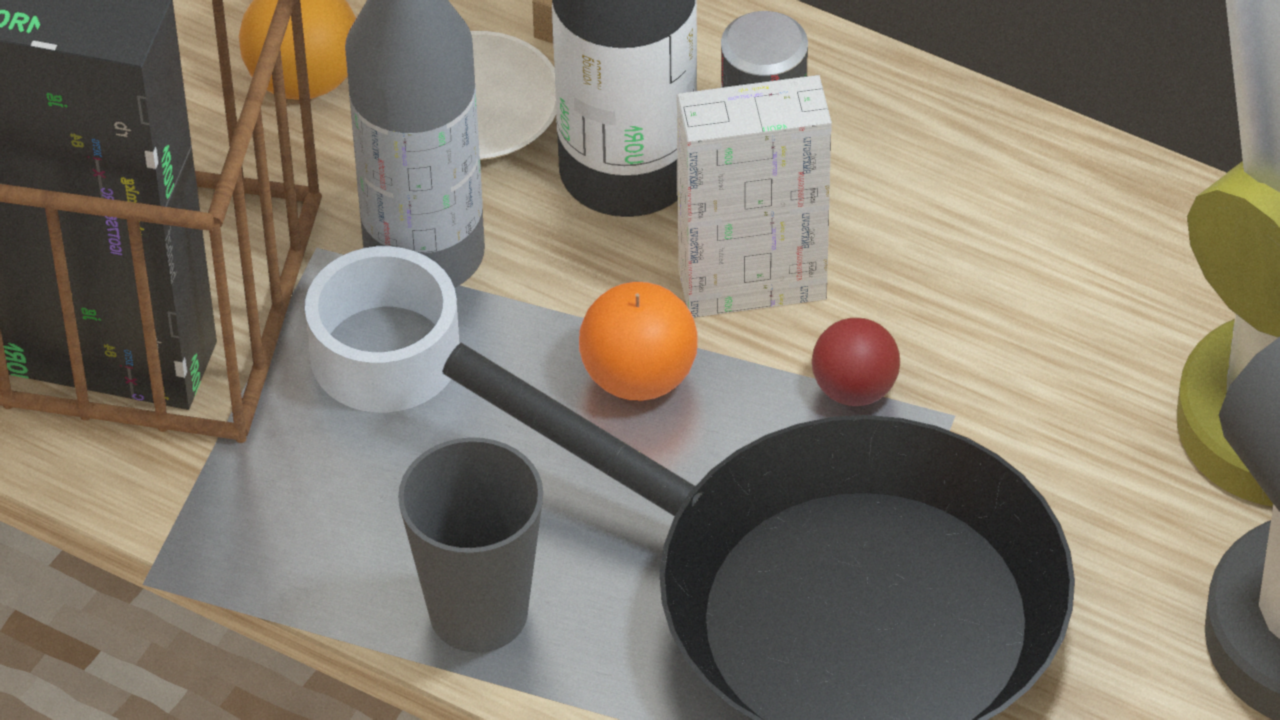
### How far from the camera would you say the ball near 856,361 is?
2.86 m

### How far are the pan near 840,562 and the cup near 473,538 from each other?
0.22 m

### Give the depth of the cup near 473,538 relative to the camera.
2.80 m

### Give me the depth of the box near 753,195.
2.86 m

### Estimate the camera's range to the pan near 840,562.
2.82 m

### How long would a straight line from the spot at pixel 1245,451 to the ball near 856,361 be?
0.30 m

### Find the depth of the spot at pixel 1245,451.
2.65 m

